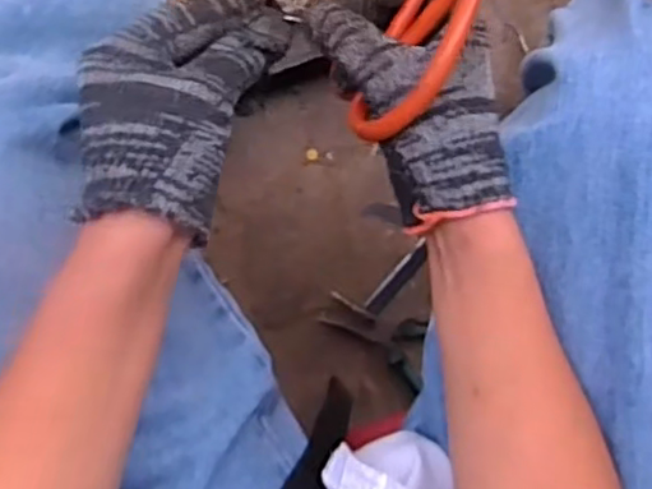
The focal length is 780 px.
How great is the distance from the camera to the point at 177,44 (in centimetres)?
37.9

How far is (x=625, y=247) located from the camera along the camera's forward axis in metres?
0.37

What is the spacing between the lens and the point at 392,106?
358mm

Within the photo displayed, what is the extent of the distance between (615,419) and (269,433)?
0.24 meters

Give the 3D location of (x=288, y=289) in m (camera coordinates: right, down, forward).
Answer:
(-0.033, 0.043, 0.861)

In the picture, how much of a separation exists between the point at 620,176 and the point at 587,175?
0.02 m

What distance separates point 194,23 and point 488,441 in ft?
0.82

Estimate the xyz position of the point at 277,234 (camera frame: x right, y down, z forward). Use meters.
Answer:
(-0.046, -0.014, 0.861)

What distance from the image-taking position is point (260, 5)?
38.1 centimetres

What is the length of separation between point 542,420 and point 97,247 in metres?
0.22

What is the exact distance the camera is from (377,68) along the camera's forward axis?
1.166 feet

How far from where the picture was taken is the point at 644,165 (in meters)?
0.36

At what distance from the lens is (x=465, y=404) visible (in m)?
0.41

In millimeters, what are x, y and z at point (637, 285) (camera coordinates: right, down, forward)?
(156, 22, 379)

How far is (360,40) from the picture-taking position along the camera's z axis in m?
0.36

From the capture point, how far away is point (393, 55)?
0.37 metres

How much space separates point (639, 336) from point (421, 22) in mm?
195
